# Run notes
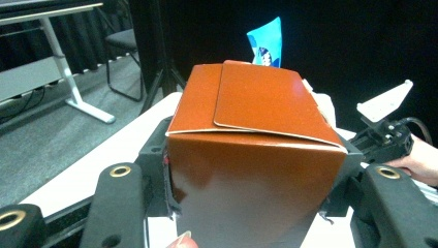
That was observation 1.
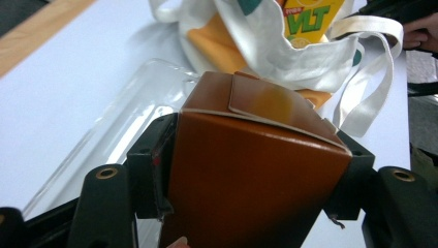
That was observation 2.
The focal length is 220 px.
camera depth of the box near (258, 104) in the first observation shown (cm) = 8.5
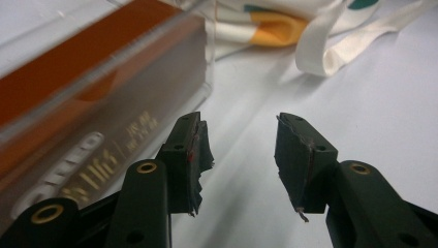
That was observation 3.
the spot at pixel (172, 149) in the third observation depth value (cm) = 7.0
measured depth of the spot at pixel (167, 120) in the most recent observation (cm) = 14.6
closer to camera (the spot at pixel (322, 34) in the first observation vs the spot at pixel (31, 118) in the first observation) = spot at pixel (322, 34) in the first observation
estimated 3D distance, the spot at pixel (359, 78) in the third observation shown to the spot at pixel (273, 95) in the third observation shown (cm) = 8.3
